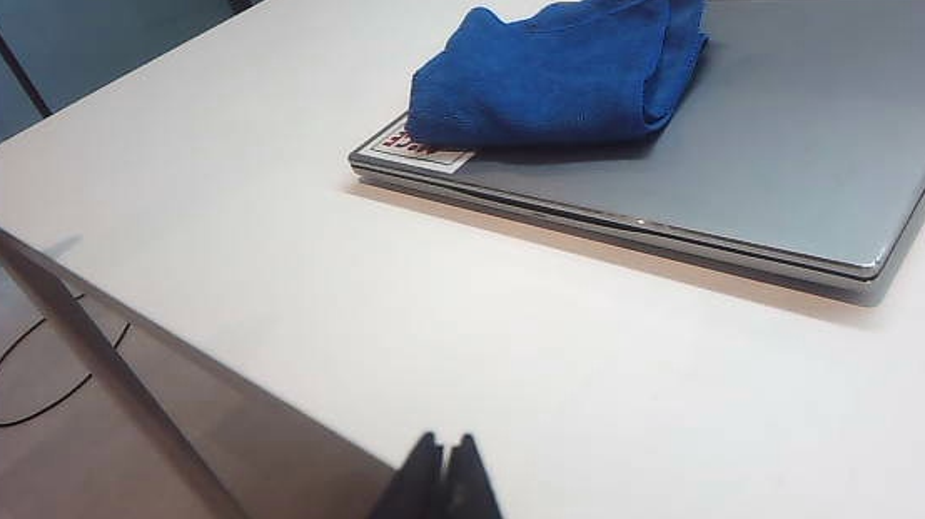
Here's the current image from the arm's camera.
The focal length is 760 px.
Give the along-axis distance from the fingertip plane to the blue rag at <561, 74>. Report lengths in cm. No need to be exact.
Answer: Approx. 35 cm
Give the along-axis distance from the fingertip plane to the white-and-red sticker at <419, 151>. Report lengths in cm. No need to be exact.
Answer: Approx. 33 cm
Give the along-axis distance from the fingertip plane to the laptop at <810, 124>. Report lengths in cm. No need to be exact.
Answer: Approx. 26 cm
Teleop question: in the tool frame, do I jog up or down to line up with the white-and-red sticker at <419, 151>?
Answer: Down
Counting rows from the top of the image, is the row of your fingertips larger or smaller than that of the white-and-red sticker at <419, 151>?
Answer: Larger
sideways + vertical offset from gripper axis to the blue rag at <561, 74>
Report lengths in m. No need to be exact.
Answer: Right 0.03 m and down 0.10 m
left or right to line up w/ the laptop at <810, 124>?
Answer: Right
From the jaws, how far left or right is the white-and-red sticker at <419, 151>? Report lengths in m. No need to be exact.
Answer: Left 0.06 m
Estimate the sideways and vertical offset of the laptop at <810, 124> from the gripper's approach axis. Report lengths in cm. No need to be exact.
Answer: Right 14 cm and down 9 cm
